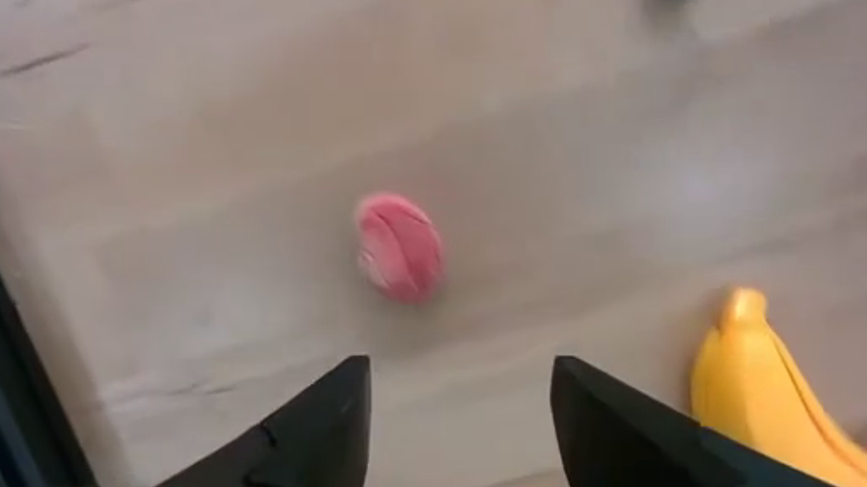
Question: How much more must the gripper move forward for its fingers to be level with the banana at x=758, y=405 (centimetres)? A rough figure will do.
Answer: 4cm forward.

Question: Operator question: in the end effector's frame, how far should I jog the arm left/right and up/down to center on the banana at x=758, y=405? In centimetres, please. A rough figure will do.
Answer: The gripper should go 9cm to the right and 3cm down.

